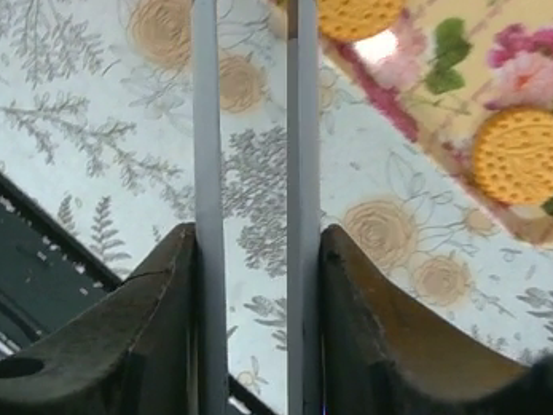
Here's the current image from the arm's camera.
(1) Find the real distance, not the image one, between pixel (394, 201) and pixel (426, 117). Tell me briefly.
Solution: The distance is about 46 mm.
(2) how far is pixel (410, 192) from pixel (273, 69) in real life
Tell me briefly.
Solution: It's about 93 mm.
(3) Pixel (346, 11) from pixel (50, 114), distance? Tell me briefly.
Solution: It's about 154 mm.
(4) Where along the depth axis is pixel (426, 117), counting from the camera? Tell me briefly.
Solution: I'd estimate 337 mm.
(5) How far away from the viewer does pixel (31, 21) sit? Tell me briefly.
Solution: Maybe 328 mm.
